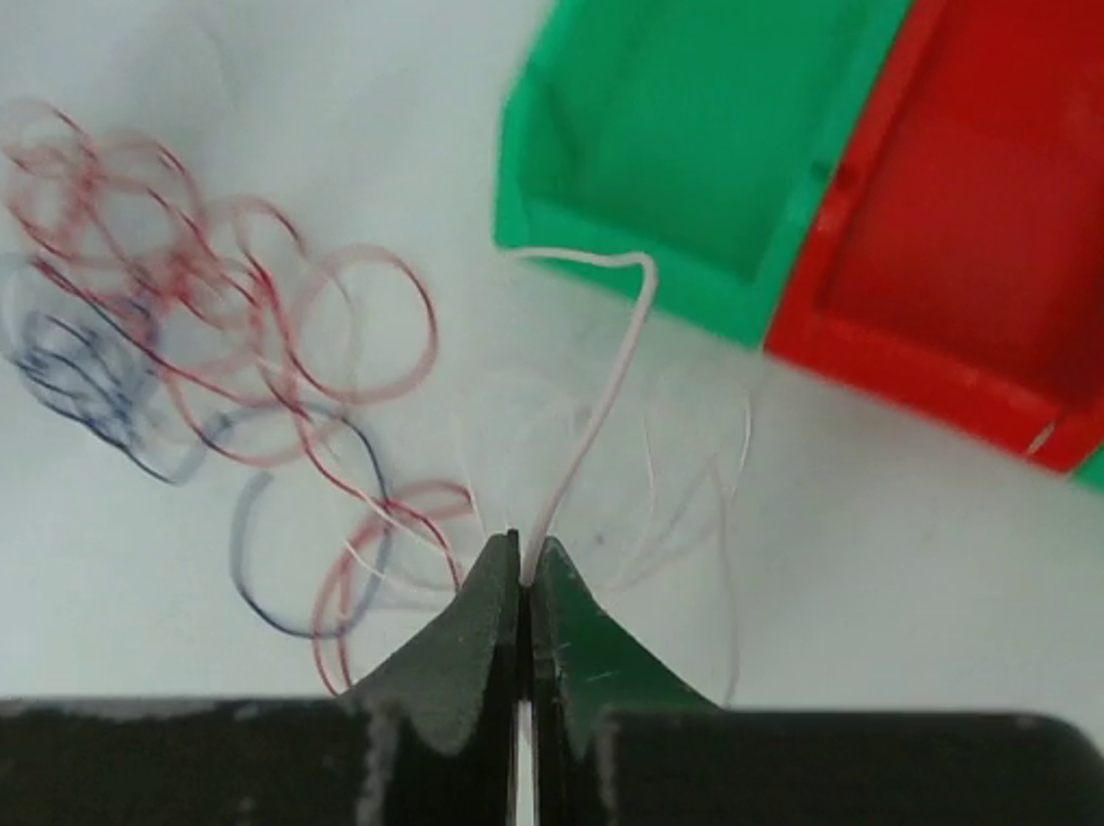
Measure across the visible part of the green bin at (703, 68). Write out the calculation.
Real size ≈ 11.7 cm
Edges: (552, 14), (843, 144)
Size in the image = √((843 - 552)² + (144 - 14)²) = 319 px
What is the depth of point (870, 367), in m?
0.31
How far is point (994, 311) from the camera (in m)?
0.34
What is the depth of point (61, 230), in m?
0.45
